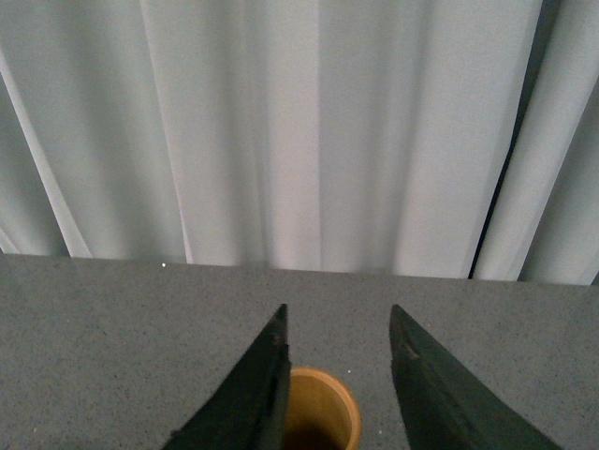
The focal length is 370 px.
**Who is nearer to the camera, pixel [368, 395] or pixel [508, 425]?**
Pixel [508, 425].

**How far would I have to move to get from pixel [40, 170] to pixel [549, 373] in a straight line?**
70.0 centimetres.

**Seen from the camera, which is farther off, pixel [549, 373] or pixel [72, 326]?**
Pixel [72, 326].

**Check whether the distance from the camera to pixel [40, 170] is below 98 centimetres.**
Yes.

